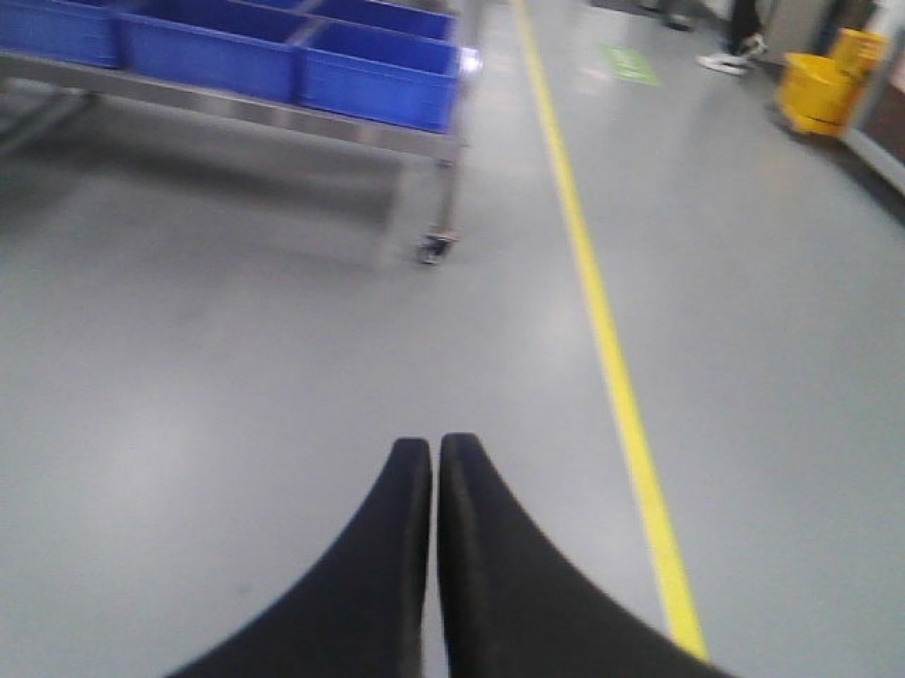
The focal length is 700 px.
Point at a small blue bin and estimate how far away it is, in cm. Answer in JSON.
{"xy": [208, 43], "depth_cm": 183.2}
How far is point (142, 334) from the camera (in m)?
1.636
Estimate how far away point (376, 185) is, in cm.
246.4
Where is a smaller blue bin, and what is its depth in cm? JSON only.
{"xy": [372, 74], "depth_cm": 185.6}
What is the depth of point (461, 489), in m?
0.096
